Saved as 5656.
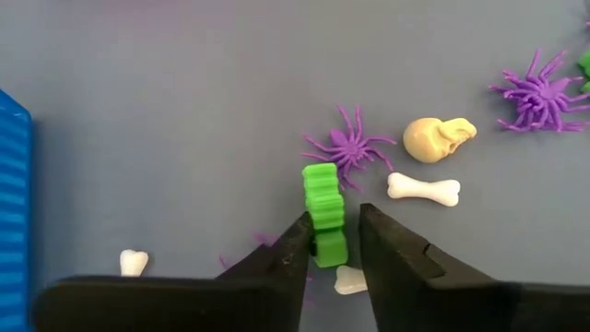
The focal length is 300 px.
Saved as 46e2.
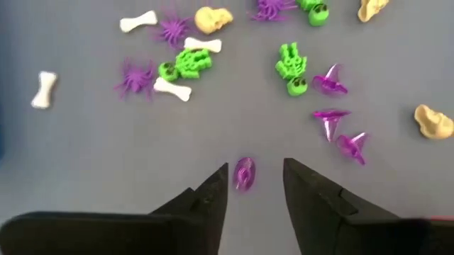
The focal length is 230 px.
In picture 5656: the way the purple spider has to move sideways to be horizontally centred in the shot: left.
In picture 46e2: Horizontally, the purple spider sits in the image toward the left.
